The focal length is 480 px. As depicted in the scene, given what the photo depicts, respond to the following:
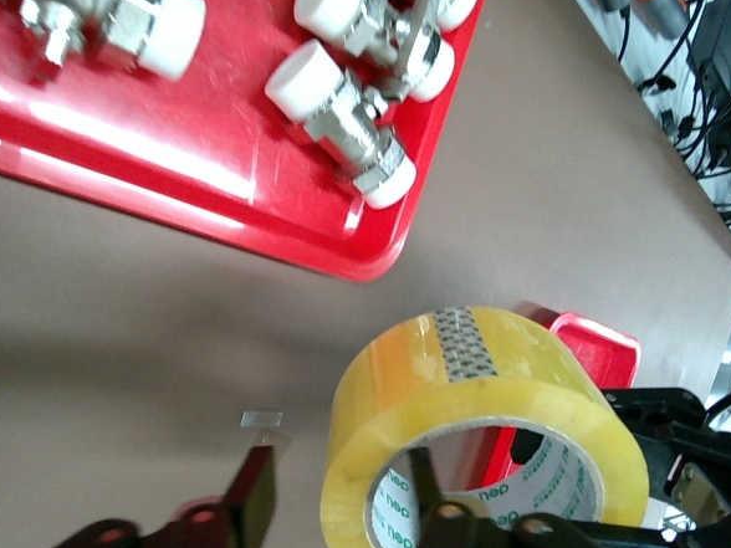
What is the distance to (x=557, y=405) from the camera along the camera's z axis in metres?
0.149

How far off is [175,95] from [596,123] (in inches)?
17.53

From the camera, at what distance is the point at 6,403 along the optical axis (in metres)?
0.244

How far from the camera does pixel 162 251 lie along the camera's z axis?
0.276 m

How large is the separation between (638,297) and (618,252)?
0.113 meters

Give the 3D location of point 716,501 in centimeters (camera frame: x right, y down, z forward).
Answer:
(16.3, 10.6, 21.6)

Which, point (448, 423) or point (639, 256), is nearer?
point (448, 423)

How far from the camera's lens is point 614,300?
0.641 meters

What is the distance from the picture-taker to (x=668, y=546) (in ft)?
0.518

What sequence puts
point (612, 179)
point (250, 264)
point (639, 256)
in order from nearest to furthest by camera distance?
point (250, 264)
point (612, 179)
point (639, 256)

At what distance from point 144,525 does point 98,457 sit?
60 millimetres

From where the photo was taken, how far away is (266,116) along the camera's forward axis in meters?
0.297

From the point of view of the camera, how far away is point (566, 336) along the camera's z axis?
575 millimetres

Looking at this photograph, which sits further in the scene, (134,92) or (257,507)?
(134,92)

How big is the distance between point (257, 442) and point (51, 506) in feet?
0.408

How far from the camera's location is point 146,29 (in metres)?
0.209

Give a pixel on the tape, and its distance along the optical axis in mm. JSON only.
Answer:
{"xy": [469, 384], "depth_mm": 148}

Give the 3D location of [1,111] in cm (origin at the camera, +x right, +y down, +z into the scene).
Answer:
(-16.5, -7.4, 22.2)
